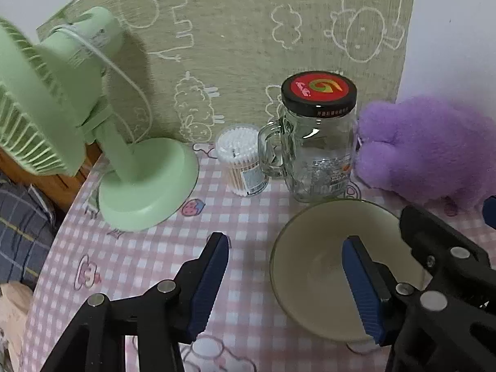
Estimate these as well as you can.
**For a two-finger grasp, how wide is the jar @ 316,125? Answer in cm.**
About 9.6 cm.

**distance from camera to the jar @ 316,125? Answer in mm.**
Roughly 220 mm.

